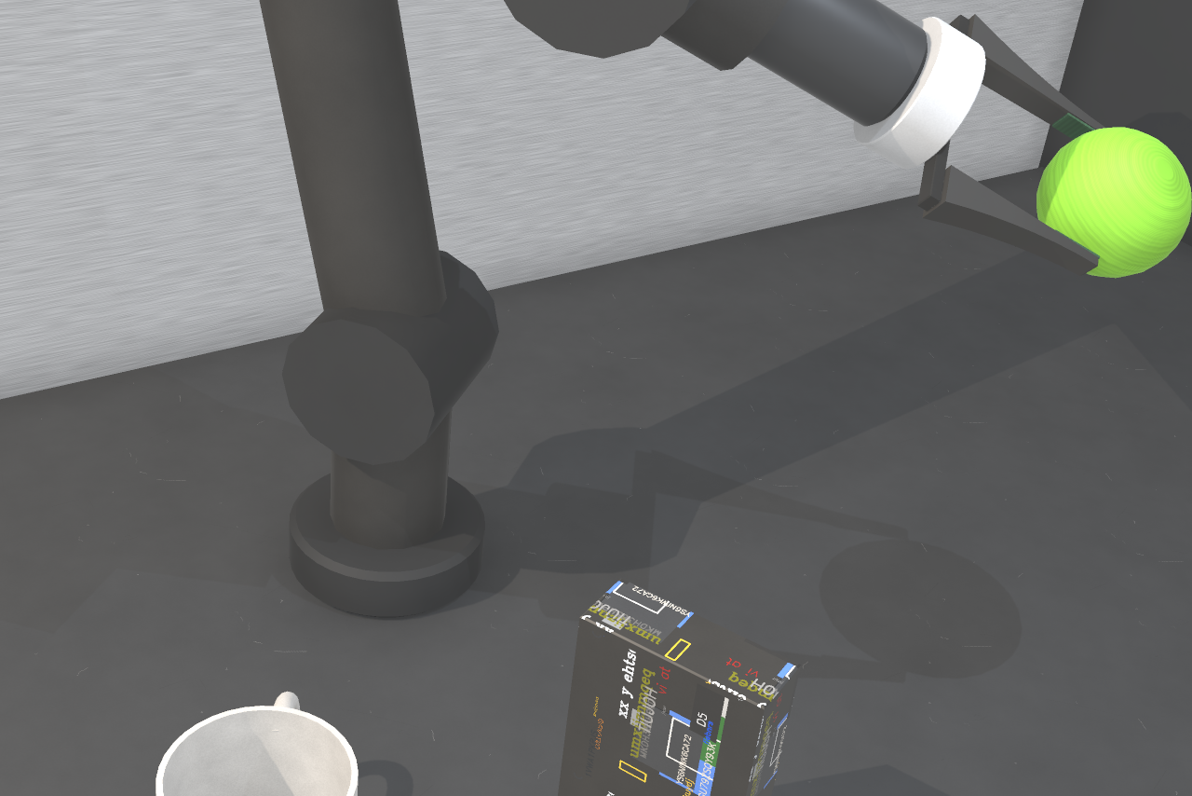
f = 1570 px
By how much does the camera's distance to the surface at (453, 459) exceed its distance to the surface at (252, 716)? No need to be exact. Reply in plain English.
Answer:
13in behind.
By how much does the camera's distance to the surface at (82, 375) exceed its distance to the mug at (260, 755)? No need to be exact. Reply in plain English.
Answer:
14in behind.
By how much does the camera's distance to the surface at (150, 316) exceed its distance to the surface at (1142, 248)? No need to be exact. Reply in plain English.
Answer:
17in behind.
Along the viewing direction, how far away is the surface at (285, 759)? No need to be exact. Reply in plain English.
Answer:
Depth: 30in.
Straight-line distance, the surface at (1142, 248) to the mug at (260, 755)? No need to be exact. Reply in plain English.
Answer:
I get 19in.
